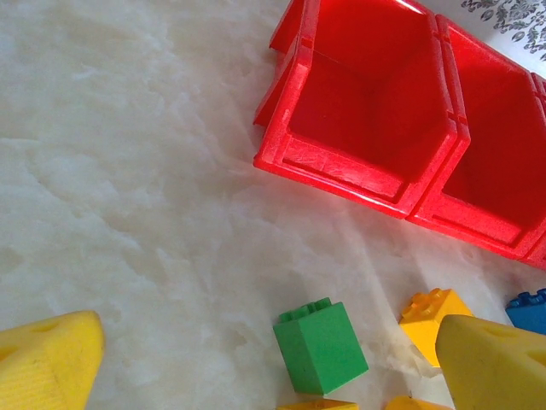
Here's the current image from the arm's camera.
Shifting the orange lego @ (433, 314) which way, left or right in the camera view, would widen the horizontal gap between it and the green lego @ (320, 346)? Right.
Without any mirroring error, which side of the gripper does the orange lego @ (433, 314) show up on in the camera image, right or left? Right.
